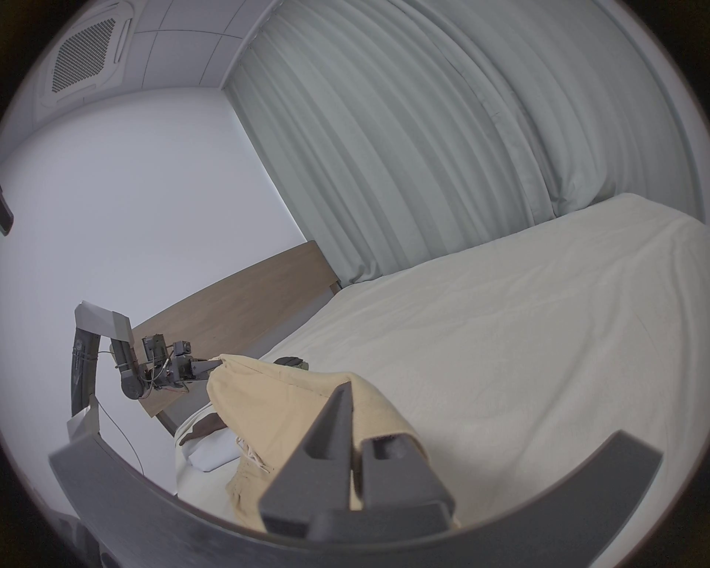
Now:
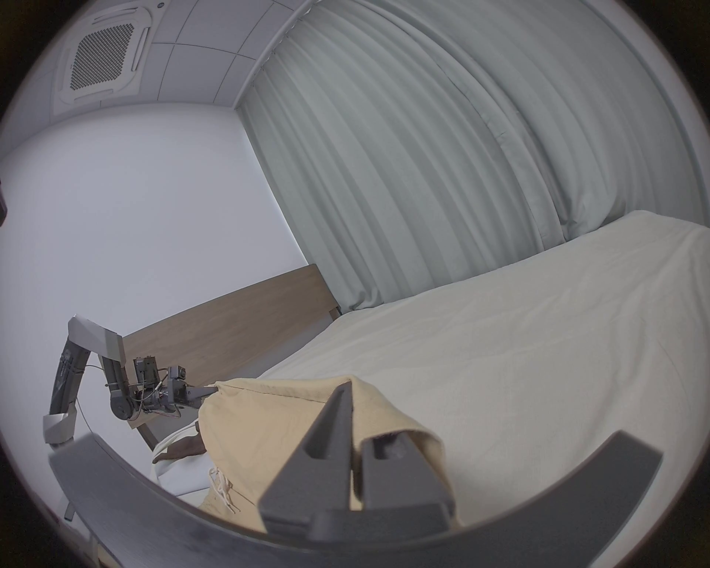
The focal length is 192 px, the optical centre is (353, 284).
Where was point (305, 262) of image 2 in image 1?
[304, 239]
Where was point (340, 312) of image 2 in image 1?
[340, 286]
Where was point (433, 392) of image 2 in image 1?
[435, 346]
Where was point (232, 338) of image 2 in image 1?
[240, 317]
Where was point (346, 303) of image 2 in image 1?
[346, 276]
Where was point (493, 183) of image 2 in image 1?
[486, 161]
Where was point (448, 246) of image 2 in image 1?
[443, 220]
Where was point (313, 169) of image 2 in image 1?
[309, 146]
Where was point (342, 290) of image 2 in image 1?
[342, 264]
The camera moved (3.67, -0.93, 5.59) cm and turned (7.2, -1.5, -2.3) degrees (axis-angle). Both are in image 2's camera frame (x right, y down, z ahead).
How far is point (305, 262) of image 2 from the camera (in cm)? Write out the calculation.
In image 1: (304, 239)
Lens distortion: small
Corrected for the turn = (304, 239) rotated by (-7.2, 1.5, 2.3) degrees = (312, 262)
Parallax in x = 312 - 305 = 7 px, too small to triangulate
Depth: about 153.6 cm
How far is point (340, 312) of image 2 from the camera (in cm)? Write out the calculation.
In image 1: (340, 286)
Lens distortion: small
Corrected for the turn = (340, 286) rotated by (-7.2, 1.5, 2.3) degrees = (344, 310)
Parallax in x = 344 - 340 = 4 px, too small to triangulate
Depth: about 151.3 cm
